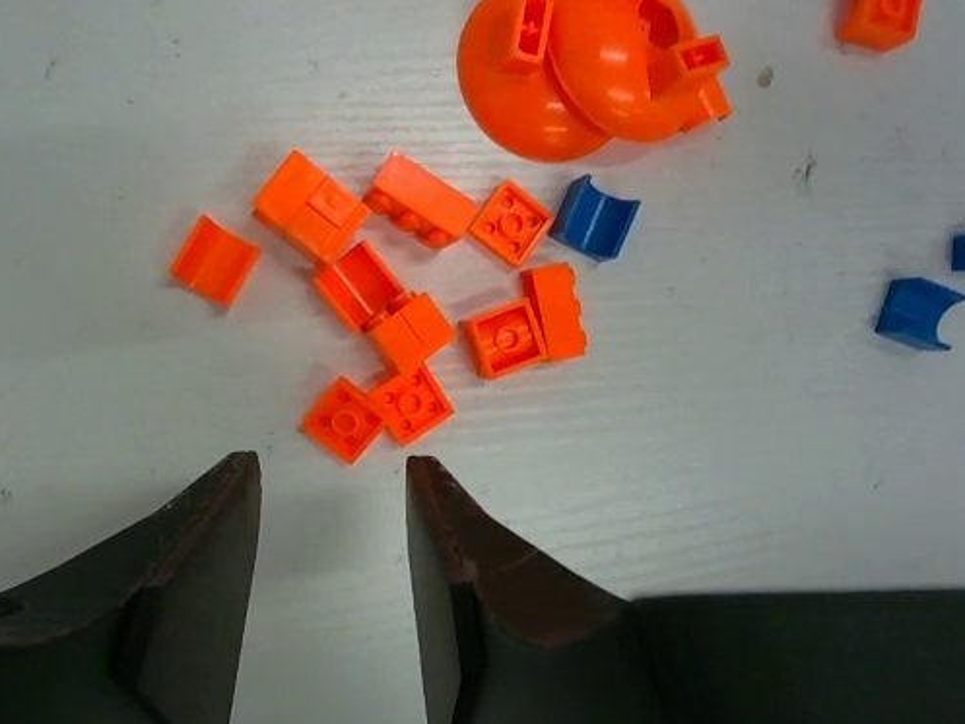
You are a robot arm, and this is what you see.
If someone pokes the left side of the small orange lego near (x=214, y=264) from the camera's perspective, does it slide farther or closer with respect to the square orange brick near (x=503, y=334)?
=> closer
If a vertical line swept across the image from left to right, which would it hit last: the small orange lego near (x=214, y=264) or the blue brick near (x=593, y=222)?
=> the blue brick
